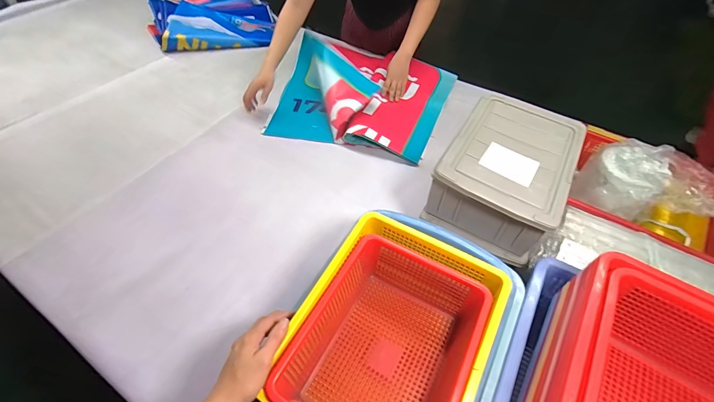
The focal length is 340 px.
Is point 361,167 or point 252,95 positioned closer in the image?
point 361,167

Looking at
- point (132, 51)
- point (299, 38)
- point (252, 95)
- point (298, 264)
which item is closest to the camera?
point (298, 264)

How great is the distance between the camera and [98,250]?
2.412 ft

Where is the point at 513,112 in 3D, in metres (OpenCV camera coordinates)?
(0.326, -0.183, 0.711)

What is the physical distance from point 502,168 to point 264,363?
48.8 centimetres

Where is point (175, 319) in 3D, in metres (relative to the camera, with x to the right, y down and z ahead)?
(-0.343, 0.223, 0.644)

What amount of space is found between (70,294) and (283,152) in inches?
22.25

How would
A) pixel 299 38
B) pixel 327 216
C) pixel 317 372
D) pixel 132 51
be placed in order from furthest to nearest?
pixel 132 51 → pixel 299 38 → pixel 327 216 → pixel 317 372

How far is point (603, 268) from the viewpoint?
0.43m

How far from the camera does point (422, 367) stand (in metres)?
0.51

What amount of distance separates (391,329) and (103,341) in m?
0.52

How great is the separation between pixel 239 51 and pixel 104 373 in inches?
46.17

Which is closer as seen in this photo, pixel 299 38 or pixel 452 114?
pixel 452 114

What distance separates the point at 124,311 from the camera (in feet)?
2.14

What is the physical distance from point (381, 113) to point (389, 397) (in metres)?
0.80

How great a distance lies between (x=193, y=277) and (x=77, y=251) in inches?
10.44

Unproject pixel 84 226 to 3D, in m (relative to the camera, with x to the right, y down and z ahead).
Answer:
(-0.617, 0.058, 0.774)

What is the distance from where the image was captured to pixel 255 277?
70.7cm

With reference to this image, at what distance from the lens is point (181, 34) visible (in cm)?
133.1

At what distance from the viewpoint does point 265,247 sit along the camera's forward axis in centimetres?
75.5

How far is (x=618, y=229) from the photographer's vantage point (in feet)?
2.12

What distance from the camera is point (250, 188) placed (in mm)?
870

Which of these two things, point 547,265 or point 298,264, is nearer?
point 547,265
